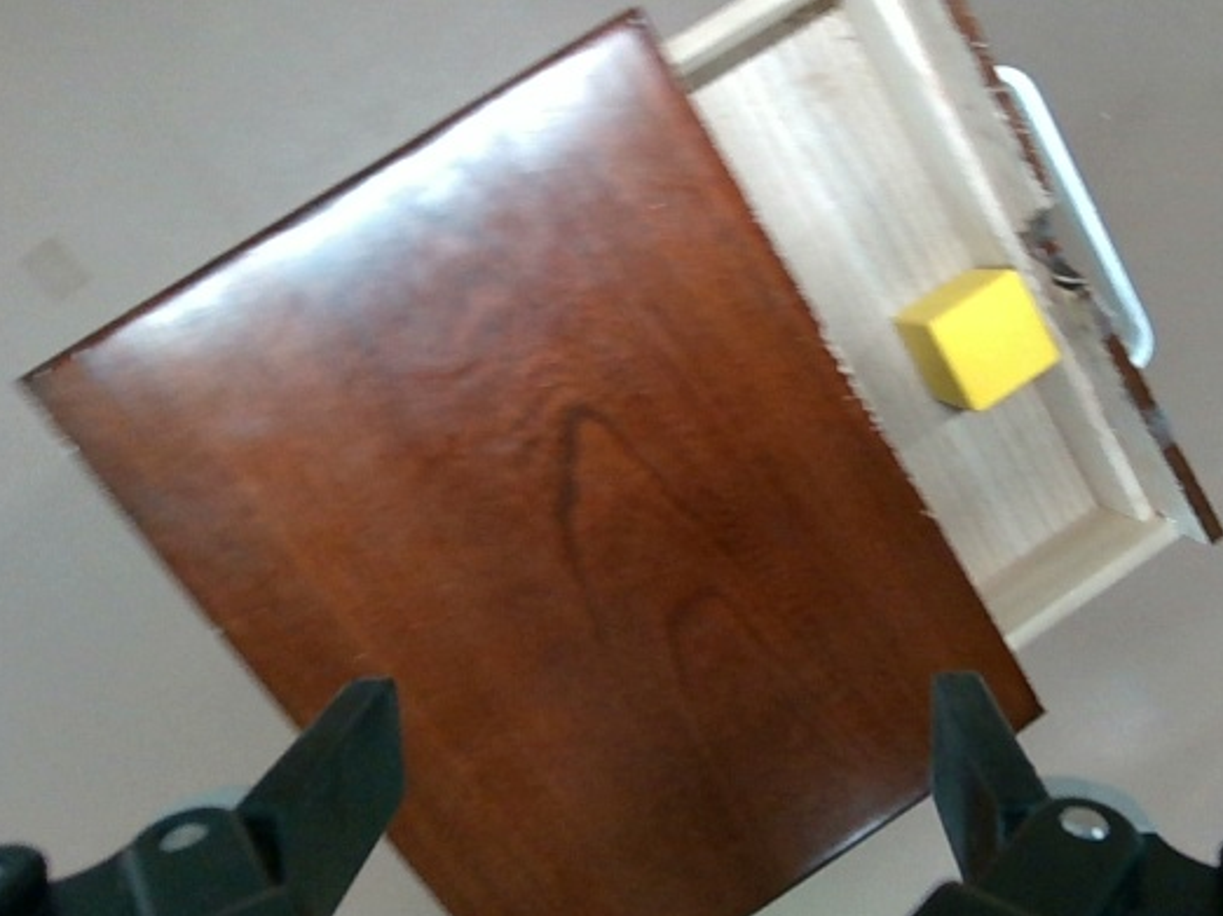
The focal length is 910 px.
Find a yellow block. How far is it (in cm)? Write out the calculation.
Location: (975, 338)
Opposite edges: (921, 374), (1035, 305)
Apparent span = √((1035 − 921)² + (374 − 305)²) = 133 px
Physical span ≈ 6.2 cm
Distance = focal length × physical span ÷ apparent span = 910 × 6.2 ÷ 133 = 42.4 cm
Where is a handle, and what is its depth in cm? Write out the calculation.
Location: (1137, 319)
Opposite edges: (1013, 69), (1149, 360)
Apparent span = √((1149 − 1013)² + (360 − 69)²) = 321 px
Physical span ≈ 16.3 cm
Distance = focal length × physical span ÷ apparent span = 910 × 16.3 ÷ 321 = 46.2 cm
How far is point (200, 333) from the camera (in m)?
0.324
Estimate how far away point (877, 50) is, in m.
0.425
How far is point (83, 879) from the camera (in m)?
0.107
